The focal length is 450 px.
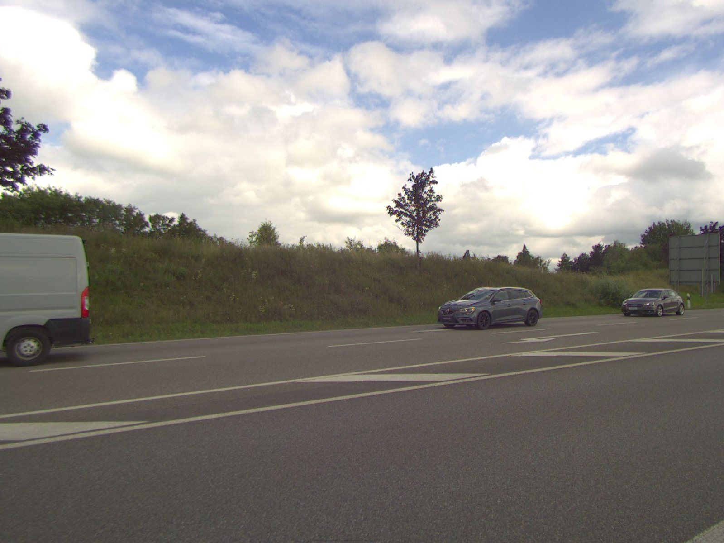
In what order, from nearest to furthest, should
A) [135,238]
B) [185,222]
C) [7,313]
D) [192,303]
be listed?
[7,313] < [192,303] < [135,238] < [185,222]

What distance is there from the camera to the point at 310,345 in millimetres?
10354

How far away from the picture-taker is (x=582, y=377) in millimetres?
6960

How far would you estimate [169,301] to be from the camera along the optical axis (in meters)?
16.8

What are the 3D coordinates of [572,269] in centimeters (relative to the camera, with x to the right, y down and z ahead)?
(1652, -19, 3550)

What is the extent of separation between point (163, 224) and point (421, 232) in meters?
14.8

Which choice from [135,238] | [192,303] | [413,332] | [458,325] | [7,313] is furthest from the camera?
[135,238]

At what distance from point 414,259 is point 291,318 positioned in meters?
10.6

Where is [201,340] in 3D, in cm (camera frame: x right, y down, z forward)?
(-422, 175, 1159)

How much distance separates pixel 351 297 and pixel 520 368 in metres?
13.7

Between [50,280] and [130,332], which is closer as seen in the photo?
[50,280]

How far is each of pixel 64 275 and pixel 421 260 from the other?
67.1 feet

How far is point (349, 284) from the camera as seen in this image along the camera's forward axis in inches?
862

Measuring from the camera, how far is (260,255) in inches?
818

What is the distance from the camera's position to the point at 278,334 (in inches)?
513

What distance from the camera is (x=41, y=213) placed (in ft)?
69.5

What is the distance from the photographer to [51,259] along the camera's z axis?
847 cm

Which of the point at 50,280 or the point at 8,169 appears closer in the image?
the point at 50,280

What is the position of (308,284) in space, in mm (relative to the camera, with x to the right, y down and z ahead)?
(-2510, 607, 20881)

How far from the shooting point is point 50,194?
2134cm

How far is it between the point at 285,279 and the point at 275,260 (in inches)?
57.8

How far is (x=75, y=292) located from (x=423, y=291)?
1727 centimetres

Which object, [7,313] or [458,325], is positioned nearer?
[7,313]
